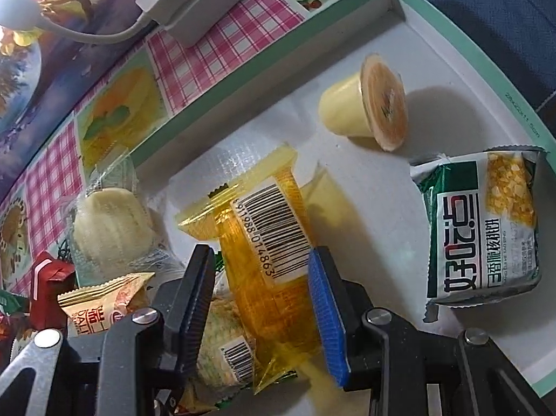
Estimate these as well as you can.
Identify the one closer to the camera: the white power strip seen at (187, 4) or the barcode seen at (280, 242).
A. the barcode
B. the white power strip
A
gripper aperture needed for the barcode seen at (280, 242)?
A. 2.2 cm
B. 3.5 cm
A
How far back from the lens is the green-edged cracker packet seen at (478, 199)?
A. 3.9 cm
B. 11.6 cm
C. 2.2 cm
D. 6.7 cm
B
